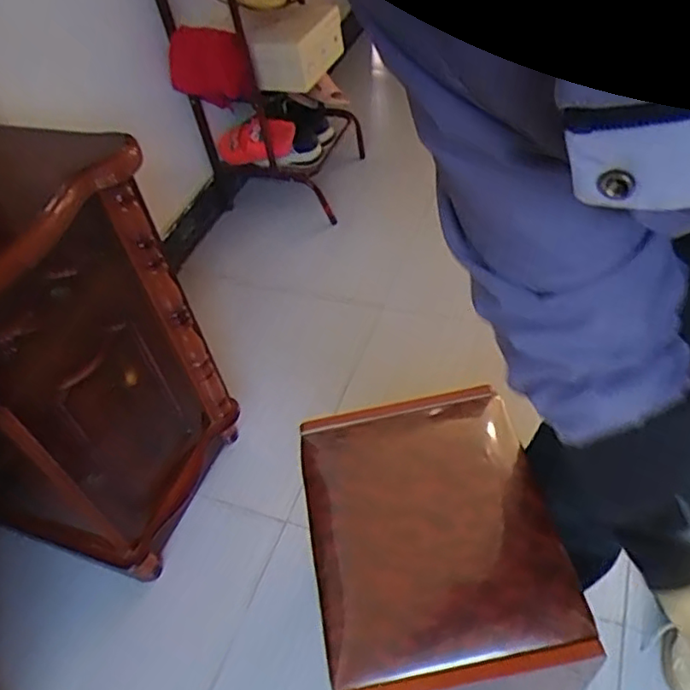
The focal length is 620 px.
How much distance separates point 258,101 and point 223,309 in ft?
1.808

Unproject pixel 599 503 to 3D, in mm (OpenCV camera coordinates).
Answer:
(325, 203, 795)

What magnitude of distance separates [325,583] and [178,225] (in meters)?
1.219

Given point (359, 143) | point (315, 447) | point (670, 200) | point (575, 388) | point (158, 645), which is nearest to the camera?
point (670, 200)

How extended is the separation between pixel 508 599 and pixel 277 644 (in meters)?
0.524

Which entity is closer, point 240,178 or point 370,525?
point 370,525

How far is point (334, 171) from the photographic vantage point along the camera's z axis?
190.7cm

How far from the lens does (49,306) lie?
77.5 centimetres

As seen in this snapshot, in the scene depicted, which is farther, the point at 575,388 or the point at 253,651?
the point at 253,651

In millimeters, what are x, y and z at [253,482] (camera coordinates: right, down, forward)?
(-195, 290, 1316)

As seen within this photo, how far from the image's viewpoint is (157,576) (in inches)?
43.52

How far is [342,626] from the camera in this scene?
681mm

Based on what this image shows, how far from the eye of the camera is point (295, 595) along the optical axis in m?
1.085

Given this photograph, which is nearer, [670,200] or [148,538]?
[670,200]

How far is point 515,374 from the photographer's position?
41.5 cm

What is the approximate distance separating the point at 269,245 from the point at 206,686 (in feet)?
4.145

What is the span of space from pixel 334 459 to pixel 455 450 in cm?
15.9

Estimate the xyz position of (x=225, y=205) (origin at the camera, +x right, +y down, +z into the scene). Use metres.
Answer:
(-0.358, -0.420, 1.867)

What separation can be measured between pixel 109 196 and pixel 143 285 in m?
0.153

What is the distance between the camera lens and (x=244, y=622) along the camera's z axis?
1.065 m

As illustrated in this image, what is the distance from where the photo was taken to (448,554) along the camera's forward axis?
698 mm

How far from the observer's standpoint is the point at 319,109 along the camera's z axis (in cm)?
180.3

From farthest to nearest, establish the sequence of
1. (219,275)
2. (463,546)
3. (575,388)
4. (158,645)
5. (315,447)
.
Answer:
1. (219,275)
2. (158,645)
3. (315,447)
4. (463,546)
5. (575,388)
